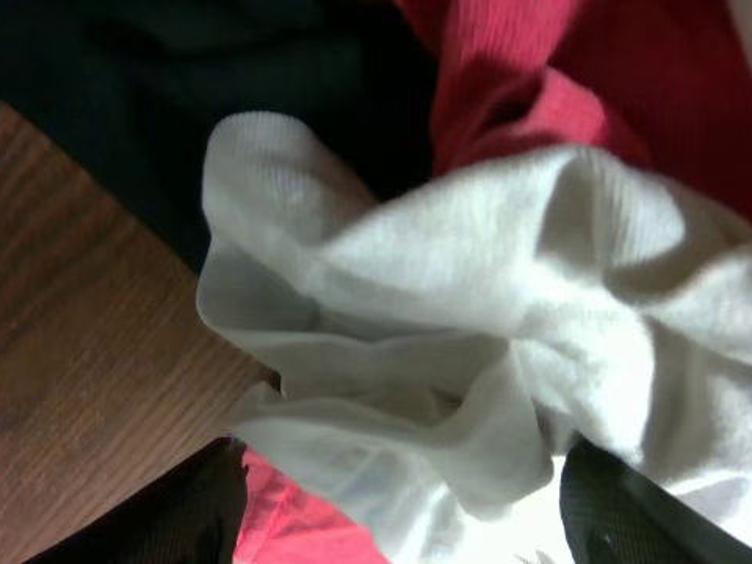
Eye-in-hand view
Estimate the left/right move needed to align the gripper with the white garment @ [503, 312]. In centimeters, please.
Right by 1.3 cm.
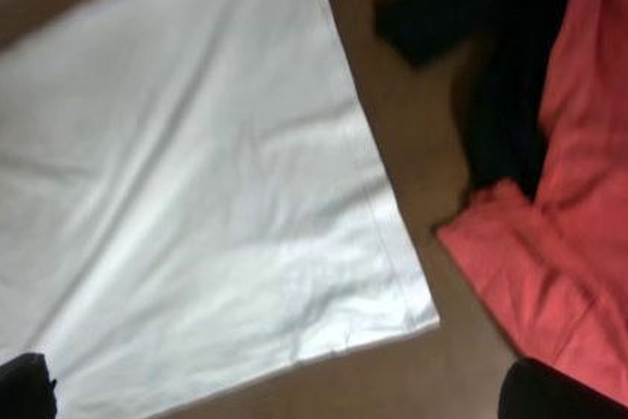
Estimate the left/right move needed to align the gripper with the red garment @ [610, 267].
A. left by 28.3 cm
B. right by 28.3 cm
B
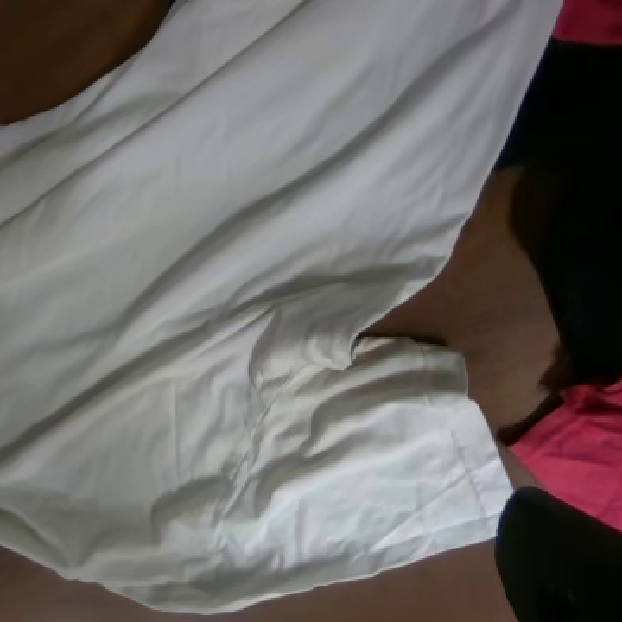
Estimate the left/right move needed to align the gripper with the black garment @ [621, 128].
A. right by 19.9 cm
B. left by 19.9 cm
A
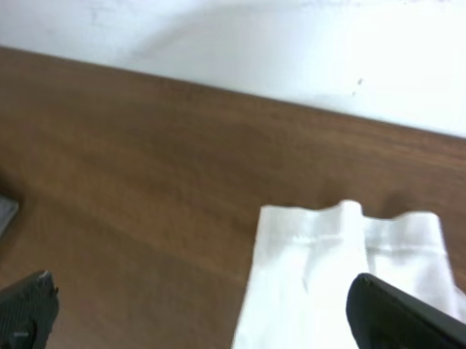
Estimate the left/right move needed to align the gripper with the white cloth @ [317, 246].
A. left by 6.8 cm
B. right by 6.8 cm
B
